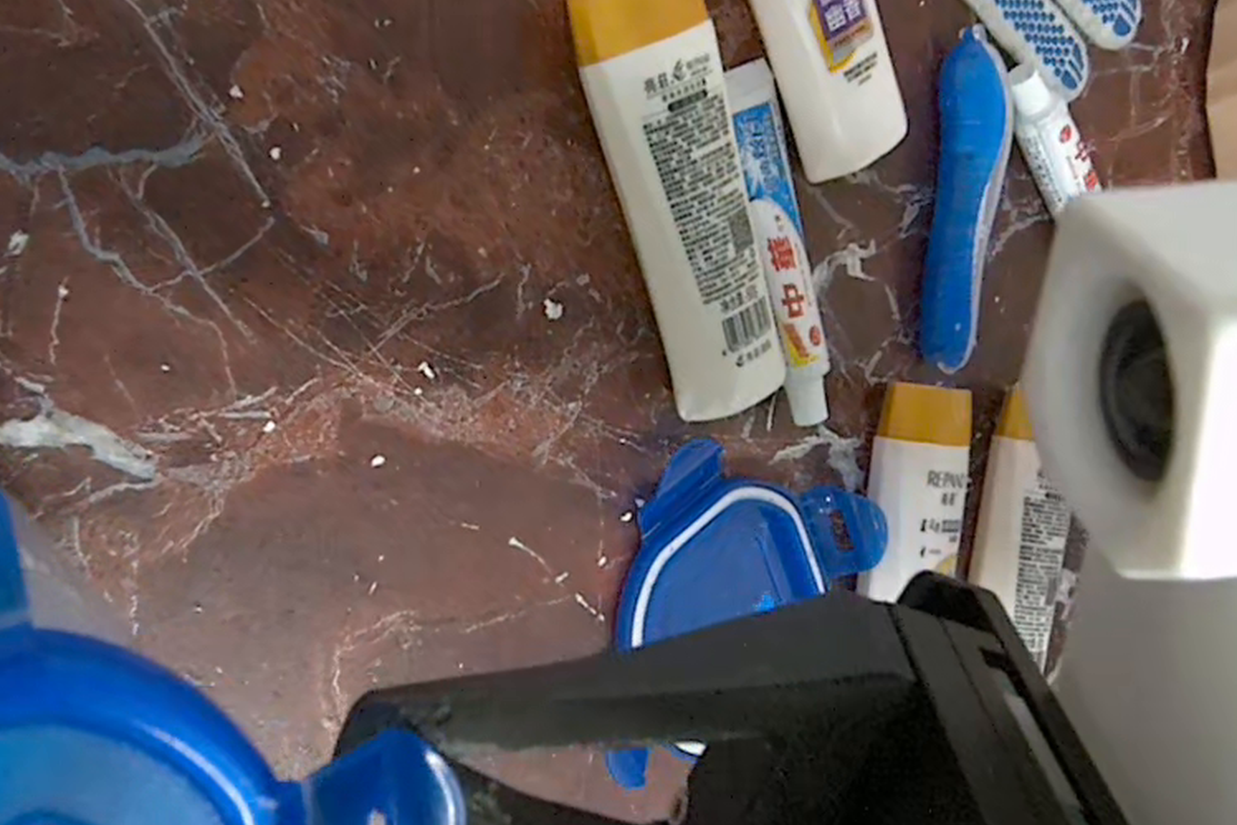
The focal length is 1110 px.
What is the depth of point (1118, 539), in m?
0.118
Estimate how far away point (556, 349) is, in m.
0.316
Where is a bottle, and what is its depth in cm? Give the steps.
Position in the image: (645, 42)
Edge pixels: (623, 207), (740, 173)
Apparent size = √((740 - 623)² + (207 - 173)²) = 122 px
Actual size ≈ 3.4 cm
Distance from the camera = focal length × actual size / apparent size = 1110 × 3.4 / 122 = 30.9 cm
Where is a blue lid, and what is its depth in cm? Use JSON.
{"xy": [745, 544], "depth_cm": 36.1}
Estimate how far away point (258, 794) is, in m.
0.130
